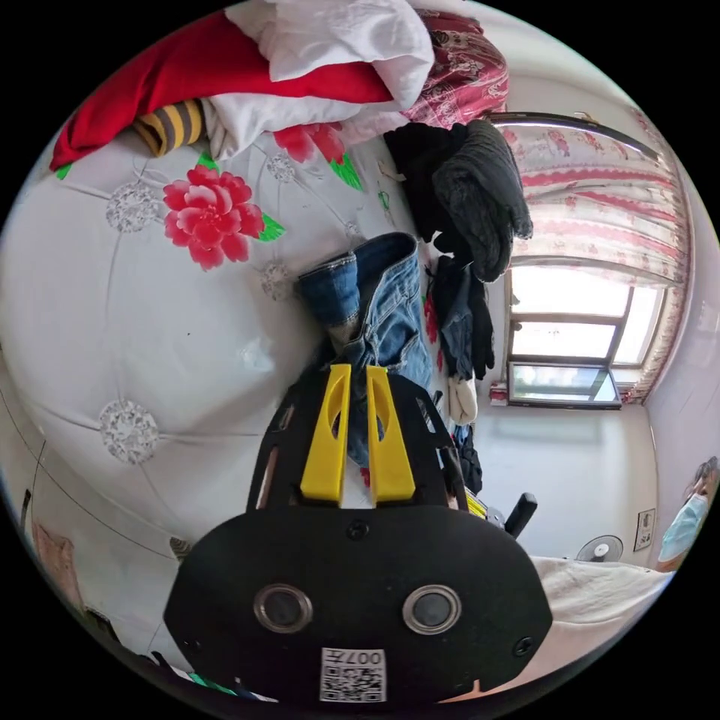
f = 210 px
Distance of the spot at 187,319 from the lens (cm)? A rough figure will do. 10 centimeters
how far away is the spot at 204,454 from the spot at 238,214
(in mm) 170 millimeters
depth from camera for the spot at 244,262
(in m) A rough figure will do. 0.13 meters
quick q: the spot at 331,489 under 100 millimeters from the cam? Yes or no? yes
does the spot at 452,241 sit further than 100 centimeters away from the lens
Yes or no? no
